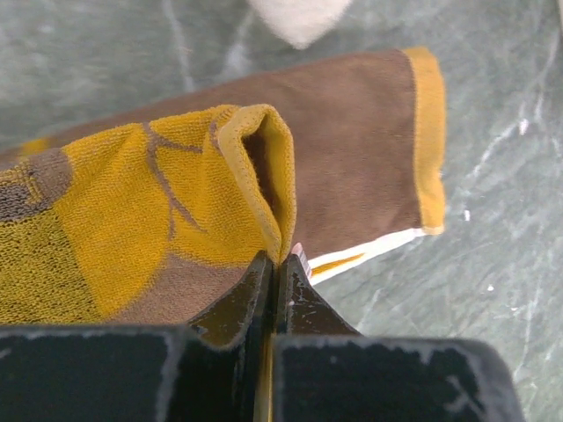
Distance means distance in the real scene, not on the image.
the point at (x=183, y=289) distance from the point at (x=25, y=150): 96 millimeters
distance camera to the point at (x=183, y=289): 186 millimeters
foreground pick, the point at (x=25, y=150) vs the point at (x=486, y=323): the point at (x=25, y=150)
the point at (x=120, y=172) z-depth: 161 millimeters
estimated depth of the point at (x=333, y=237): 225 millimeters
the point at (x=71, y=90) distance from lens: 181 millimeters
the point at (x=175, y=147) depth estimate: 162 millimeters
